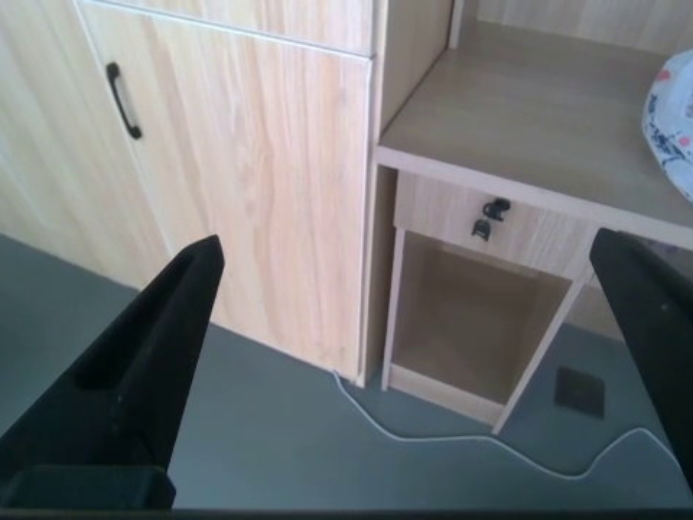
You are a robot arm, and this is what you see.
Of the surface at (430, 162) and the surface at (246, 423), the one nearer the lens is the surface at (430, 162).
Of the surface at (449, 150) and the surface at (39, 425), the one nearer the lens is the surface at (39, 425).
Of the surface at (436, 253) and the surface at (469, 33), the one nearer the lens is the surface at (469, 33).
